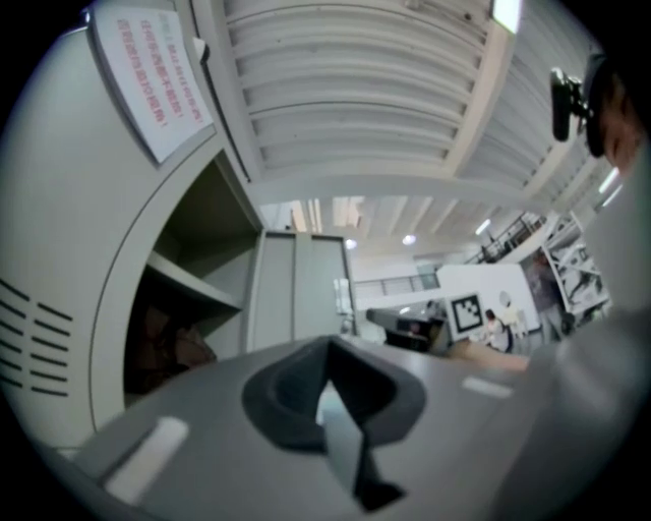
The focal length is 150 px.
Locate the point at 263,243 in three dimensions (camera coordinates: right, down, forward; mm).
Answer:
(-184, -50, 424)

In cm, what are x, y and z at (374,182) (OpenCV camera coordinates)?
(41.2, -68.4, 122.0)

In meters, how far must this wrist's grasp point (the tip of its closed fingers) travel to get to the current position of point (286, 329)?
0.273

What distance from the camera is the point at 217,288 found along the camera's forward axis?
0.391 m

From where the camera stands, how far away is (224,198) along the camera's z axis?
0.310 metres

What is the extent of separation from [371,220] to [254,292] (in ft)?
16.965

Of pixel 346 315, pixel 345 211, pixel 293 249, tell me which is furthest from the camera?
pixel 345 211

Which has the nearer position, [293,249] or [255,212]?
[255,212]

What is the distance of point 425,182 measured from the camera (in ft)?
3.950

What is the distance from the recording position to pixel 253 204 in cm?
35.9

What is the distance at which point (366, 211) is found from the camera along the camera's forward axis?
15.329 feet

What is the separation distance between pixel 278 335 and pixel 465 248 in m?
8.111

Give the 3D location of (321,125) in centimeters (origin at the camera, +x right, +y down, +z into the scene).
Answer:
(-4.4, -108.4, 99.0)

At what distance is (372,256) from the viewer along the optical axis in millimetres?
6769

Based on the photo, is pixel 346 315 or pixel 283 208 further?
pixel 283 208

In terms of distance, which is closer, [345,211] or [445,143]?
[445,143]

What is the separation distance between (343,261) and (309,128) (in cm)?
122.0

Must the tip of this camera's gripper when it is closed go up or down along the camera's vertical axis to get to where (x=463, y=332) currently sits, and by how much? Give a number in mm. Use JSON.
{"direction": "down", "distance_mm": 49}

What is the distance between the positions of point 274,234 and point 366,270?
21.817 ft

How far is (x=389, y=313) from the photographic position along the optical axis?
232 mm

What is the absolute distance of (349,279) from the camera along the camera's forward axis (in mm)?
416

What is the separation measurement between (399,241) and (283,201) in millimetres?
5722

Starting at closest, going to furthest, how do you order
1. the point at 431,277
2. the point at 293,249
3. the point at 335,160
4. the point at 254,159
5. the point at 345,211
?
the point at 293,249 < the point at 254,159 < the point at 335,160 < the point at 345,211 < the point at 431,277

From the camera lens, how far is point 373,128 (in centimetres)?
101.7

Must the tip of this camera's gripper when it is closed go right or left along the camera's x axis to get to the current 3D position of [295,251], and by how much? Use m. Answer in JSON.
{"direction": "left", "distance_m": 0.099}

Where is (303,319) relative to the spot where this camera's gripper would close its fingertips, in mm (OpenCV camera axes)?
(-65, 85, 240)

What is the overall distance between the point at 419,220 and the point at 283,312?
5.849 meters
